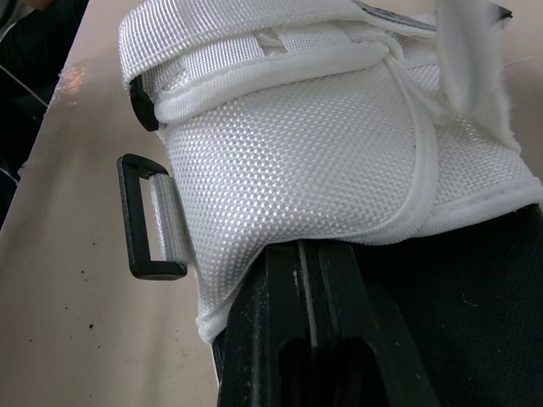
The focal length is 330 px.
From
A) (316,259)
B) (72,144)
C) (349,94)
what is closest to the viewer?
(316,259)

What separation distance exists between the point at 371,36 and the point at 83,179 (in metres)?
0.166

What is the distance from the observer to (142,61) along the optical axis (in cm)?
8.4

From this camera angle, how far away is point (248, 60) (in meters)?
0.079

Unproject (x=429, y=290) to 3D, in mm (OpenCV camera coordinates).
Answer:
(43, 24, 92)

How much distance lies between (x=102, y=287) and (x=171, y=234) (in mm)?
70

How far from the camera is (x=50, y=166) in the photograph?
20.4cm

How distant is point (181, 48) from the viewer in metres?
0.082

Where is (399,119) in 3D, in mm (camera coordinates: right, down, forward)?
(34, -23, 90)

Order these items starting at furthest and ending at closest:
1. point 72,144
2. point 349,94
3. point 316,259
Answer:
point 72,144 > point 349,94 > point 316,259

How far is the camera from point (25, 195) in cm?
19.6

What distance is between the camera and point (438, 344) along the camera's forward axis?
8.4 centimetres

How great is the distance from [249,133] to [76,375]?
112mm

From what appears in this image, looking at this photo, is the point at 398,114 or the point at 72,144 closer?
the point at 398,114

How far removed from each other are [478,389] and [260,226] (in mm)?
66

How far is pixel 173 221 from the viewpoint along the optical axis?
96mm

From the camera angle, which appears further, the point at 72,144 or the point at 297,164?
the point at 72,144

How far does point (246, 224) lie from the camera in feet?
0.237

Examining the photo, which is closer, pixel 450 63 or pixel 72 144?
pixel 450 63

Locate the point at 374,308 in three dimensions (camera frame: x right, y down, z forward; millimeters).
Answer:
(18, 19, 61)

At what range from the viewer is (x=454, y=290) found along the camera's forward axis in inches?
3.61

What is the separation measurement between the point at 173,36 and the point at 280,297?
7.0cm
